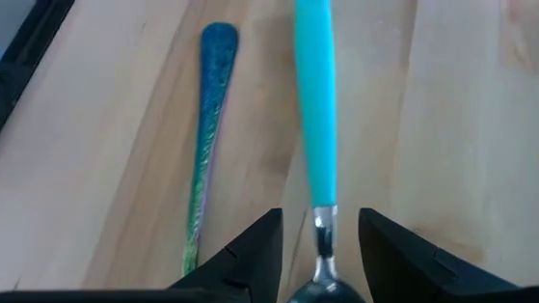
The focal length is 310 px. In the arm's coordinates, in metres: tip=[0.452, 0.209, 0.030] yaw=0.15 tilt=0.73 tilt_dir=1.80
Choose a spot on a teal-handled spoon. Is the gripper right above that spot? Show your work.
Teal-handled spoon: at (317, 163)
Where the gripper would land: (328, 232)
Error right in the picture: about -0.003 m
Error up in the picture: about 0.027 m
Picture right, in the arm's axes = (cos(yaw), sin(yaw)) = (cos(0.15), sin(0.15)) = (0.989, 0.149)
Picture up, in the arm's axes = (-sin(yaw), cos(yaw)) = (-0.149, 0.989)
Move = error right * picture right + error up * picture up = -0.003 * (0.989, 0.149) + 0.027 * (-0.149, 0.989) = (-0.007, 0.026) m
Target = tip + move = (0.452, 0.209) + (-0.007, 0.026) = (0.445, 0.235) m
Distance to move = sqrt((-0.007)^2 + 0.026^2) = 0.027 m
Lined up (within 0.02 m)? 0.027 >= 0.02, so no
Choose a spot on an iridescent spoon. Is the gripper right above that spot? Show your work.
Iridescent spoon: at (205, 146)
Where the gripper would land: (328, 232)
Error right in the picture: about -0.052 m
Error up in the picture: about 0.039 m
Picture right, in the arm's axes = (cos(yaw), sin(yaw)) = (cos(0.15), sin(0.15)) = (0.989, 0.149)
Picture up, in the arm's axes = (-sin(yaw), cos(yaw)) = (-0.149, 0.989)
Move = error right * picture right + error up * picture up = -0.052 * (0.989, 0.149) + 0.039 * (-0.149, 0.989) = (-0.057, 0.031) m
Target = tip + move = (0.452, 0.209) + (-0.057, 0.031) = (0.395, 0.240) m
Distance to move = sqrt((-0.057)^2 + 0.031^2) = 0.065 m
Lined up (within 0.02 m)? 0.065 >= 0.02, so no
